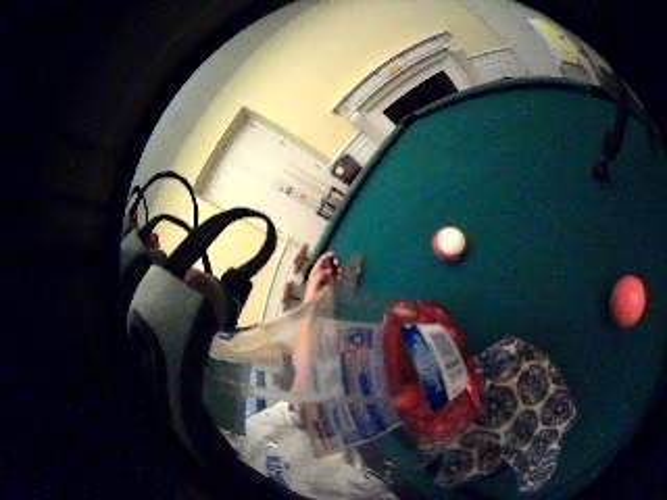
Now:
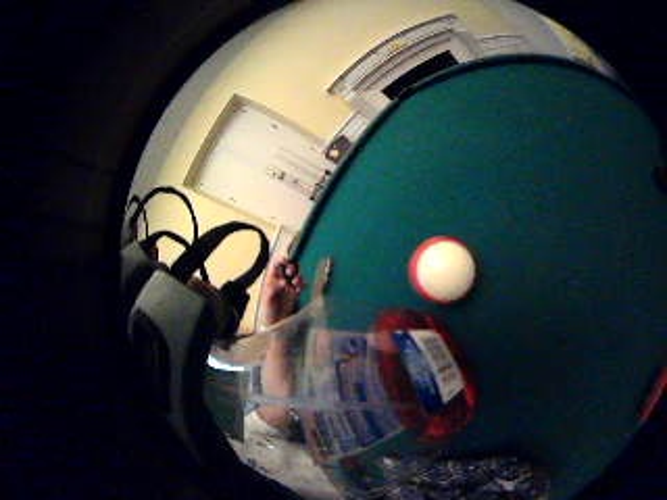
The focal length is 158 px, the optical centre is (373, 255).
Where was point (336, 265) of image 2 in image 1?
[366, 260]
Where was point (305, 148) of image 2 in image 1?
[311, 165]
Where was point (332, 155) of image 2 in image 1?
[338, 172]
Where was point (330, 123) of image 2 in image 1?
[335, 142]
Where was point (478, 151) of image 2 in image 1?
[466, 177]
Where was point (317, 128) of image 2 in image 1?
[323, 146]
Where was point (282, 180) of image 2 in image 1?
[289, 194]
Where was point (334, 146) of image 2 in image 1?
[340, 163]
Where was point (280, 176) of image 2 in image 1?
[287, 190]
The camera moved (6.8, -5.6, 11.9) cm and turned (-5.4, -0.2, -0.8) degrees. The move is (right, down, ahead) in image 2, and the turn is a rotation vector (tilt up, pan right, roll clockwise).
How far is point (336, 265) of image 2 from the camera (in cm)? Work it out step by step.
Match in image 1: (366, 260)
Lens distortion: small
With the camera's turn undone = (366, 260) rotated by (5.4, 0.2, 0.8) degrees = (367, 245)
Disparity in x = 367 - 336 = 31 px
Pixels from centre = 367 - 373 = -6 px
Depth = (focal length · move right - pixels from centre · move ahead) / disparity = (158 · 6.8 - (-6) · 11.9) / 31 = (1074.4 - (-71.4)) / 31 = 1145.8 / 31 = 37.0 cm
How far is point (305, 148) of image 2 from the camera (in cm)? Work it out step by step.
Match in image 1: (311, 165)
Lens distortion: too large to triangulate
Depth by eye ≈ 193.5 cm
